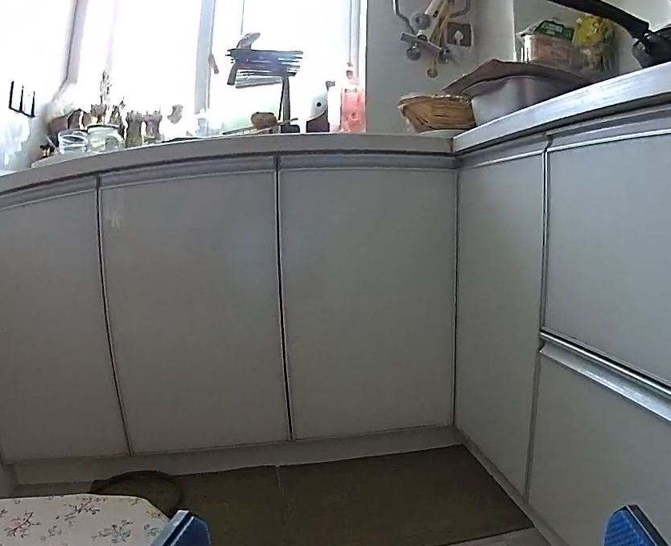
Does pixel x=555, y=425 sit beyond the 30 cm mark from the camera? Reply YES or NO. YES
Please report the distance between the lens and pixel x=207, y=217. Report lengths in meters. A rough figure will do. about 1.03 m
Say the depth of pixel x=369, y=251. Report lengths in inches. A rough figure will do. about 42 in
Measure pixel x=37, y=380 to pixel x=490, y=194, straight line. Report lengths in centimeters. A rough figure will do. about 108 cm
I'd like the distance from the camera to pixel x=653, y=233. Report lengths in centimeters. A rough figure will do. about 48 cm
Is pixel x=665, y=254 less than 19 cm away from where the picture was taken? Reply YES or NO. NO
